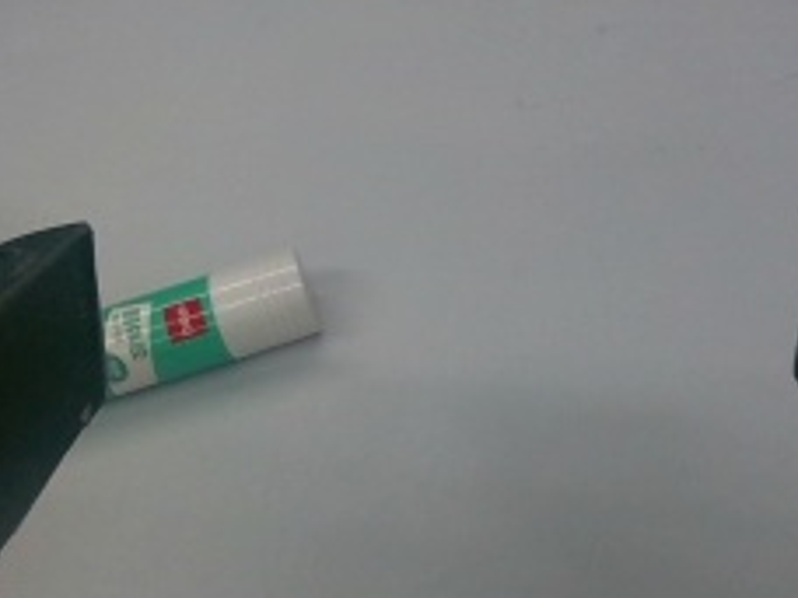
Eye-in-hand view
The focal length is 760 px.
Distance from the glue stick near (201, 323) to the white cap near (257, 292)? Tell me briefly.
Roughly 1.7 cm.
How far does the white cap near (257, 292) lie from the point of view of this shot? Tell me briefly.
That's 20.5 cm.
The white cap near (257, 292) — how wide is it in reality? Tell me briefly.
Best guess: 2.4 cm.
